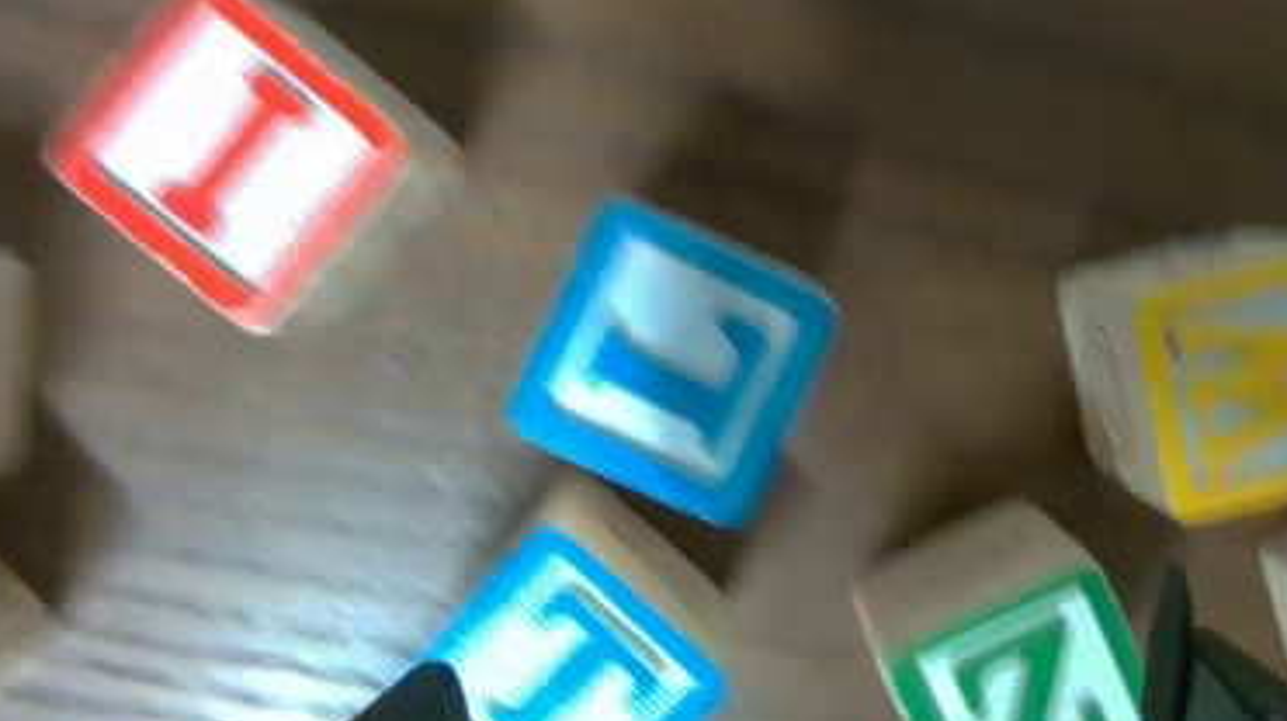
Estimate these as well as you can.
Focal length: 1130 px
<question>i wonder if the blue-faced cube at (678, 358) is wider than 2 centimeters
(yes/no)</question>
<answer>yes</answer>
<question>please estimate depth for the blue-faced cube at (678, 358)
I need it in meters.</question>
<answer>0.134 meters</answer>
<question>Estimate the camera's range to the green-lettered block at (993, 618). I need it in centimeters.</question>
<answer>14.0 centimeters</answer>
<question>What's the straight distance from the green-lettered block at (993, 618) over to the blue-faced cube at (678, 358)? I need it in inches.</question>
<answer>2.0 inches</answer>
